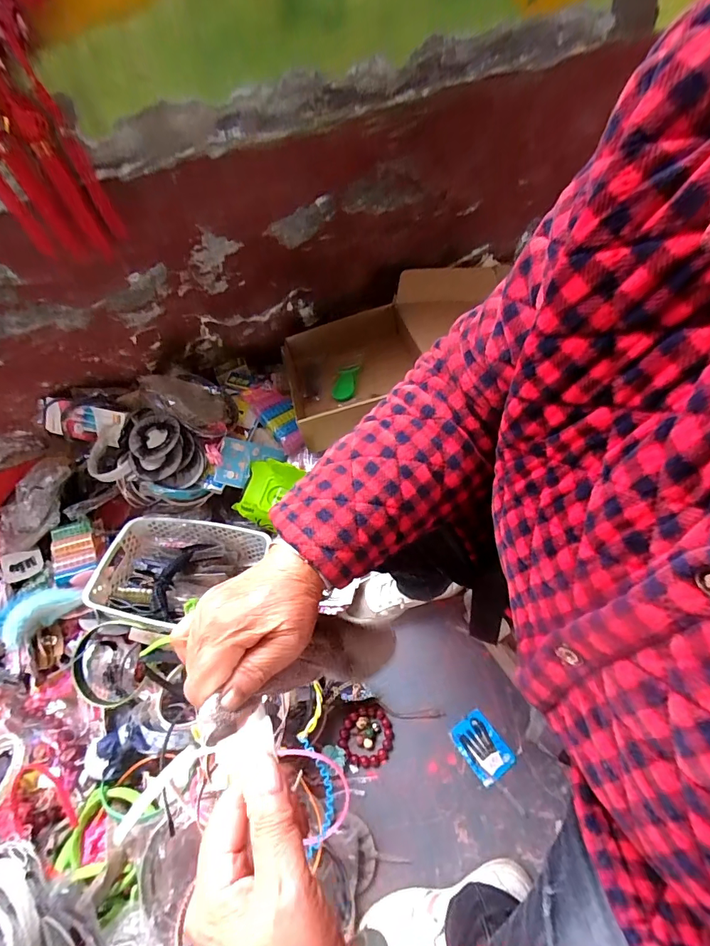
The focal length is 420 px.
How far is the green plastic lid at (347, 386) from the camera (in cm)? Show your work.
Edges: (351, 365), (340, 403)
Physical size ≈ 8.4 cm
Size in the image = √((351 - 340)² + (403 - 365)²) = 40 px
Depth = focal length × physical size / size in the image = 420 × 8.4 / 40 = 88.2 cm
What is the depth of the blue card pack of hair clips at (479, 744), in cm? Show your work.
Edges: (459, 720), (504, 775)
Physical size ≈ 11.1 cm
Size in the image = √((504 - 459)² + (775 - 720)²) = 71 px
Depth = focal length × physical size / size in the image = 420 × 11.1 / 71 = 65.7 cm
